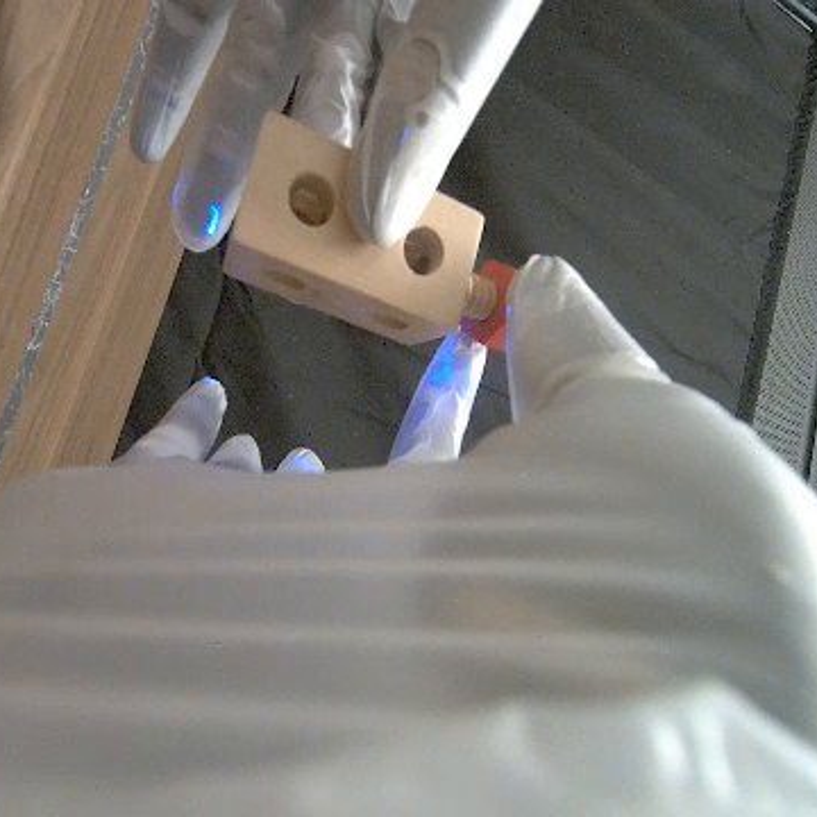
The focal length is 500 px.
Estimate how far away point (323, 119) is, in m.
0.151
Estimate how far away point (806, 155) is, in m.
0.816
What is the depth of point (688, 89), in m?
0.765
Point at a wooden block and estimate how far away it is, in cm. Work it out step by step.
Location: (352, 234)
Opposite edges: (246, 193), (467, 281)
Span in the image = sqrt((467 - 246)**2 + (281 - 193)**2) = 238 px
True span ~ 5.6 cm
Distance from the camera = focal length * true span / span in the image = 500 * 5.6 / 238 = 11.8 cm
